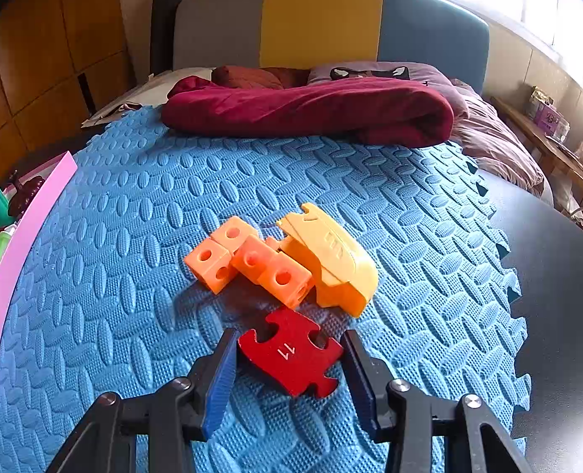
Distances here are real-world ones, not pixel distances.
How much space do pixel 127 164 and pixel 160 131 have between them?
0.244 feet

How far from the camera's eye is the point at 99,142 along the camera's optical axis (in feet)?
0.969

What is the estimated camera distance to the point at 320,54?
26.09 inches

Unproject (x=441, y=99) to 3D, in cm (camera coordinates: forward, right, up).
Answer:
(18.4, 13.8, 13.3)

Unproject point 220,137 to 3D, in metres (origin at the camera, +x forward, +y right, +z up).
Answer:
(0.257, -0.076, 0.110)

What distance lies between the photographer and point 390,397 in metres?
0.067

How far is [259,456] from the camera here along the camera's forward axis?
8.2 centimetres

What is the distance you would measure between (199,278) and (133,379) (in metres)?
0.070

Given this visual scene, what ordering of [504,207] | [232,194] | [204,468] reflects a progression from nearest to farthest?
[204,468] → [232,194] → [504,207]

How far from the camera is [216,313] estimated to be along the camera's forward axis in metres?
0.130

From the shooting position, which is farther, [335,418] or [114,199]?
[114,199]

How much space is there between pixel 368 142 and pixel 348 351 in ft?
0.694

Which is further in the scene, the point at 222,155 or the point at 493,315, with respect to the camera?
the point at 222,155

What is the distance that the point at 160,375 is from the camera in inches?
4.13

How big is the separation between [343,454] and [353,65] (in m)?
0.794

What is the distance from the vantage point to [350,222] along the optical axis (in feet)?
0.580

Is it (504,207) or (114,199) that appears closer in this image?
(114,199)

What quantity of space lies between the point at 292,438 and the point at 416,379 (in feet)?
0.231

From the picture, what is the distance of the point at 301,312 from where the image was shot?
0.132 metres

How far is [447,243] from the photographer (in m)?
0.169

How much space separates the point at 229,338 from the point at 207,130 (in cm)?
22.7

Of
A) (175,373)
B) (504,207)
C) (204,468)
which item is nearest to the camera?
(204,468)

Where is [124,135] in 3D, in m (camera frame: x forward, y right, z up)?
(0.296, -0.241, 0.156)
